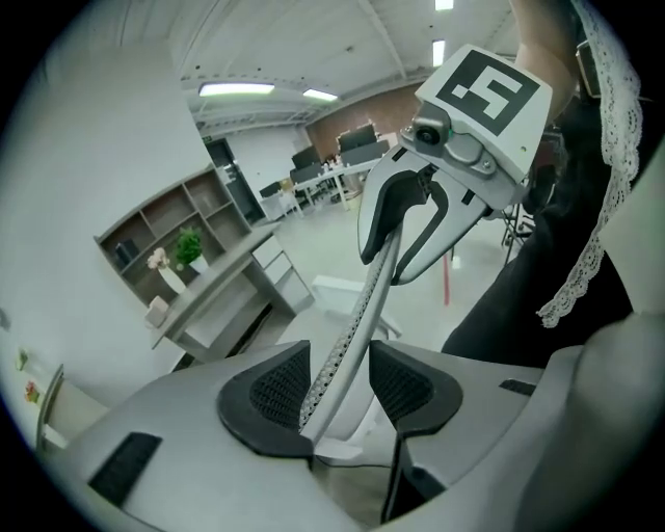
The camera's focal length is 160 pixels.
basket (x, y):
Not in view.
